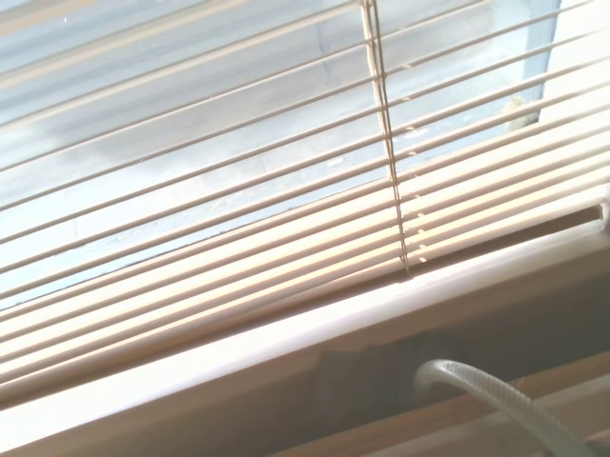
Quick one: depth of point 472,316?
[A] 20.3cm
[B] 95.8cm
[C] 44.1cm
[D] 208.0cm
[C]
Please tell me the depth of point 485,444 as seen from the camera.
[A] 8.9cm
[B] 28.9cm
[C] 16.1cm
[B]
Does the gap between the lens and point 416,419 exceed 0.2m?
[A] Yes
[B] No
[A]
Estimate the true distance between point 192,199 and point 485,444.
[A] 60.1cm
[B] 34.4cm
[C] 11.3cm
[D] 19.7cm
[D]
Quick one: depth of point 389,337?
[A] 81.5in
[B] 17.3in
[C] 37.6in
[B]
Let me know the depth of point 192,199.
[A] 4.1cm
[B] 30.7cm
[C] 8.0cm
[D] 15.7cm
[B]
